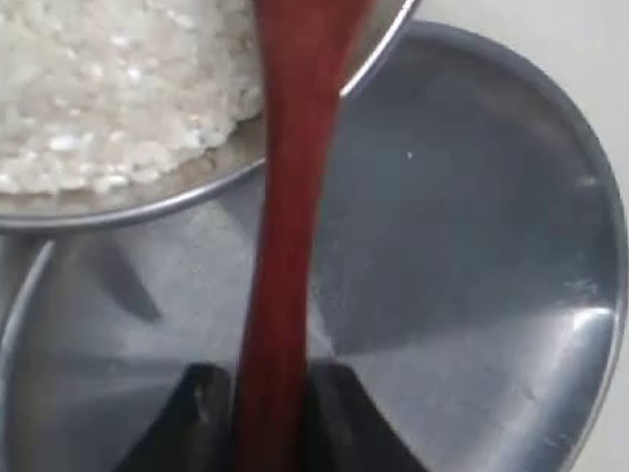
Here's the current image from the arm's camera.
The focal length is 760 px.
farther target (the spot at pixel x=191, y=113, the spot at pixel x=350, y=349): spot at pixel x=350, y=349
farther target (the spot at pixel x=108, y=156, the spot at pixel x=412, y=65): spot at pixel x=412, y=65
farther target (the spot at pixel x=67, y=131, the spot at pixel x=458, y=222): spot at pixel x=458, y=222
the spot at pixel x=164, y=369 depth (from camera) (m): 0.210
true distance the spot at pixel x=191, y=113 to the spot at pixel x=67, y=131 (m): 0.022
